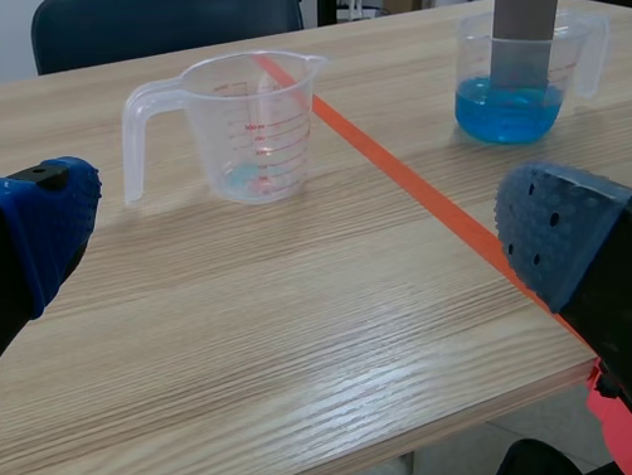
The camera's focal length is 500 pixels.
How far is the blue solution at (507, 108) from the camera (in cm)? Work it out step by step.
Physical span ≈ 4.3 cm
Edges: (503, 142), (510, 87)
Span in pixels = √((510 − 503)² + (142 − 87)²) = 55 px
Distance from the camera = focal length × physical span / span in pixels = 500 × 4.3 / 55 = 39.1 cm
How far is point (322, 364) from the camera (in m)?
0.229
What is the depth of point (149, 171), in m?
0.400
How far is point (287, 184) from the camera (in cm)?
34.0
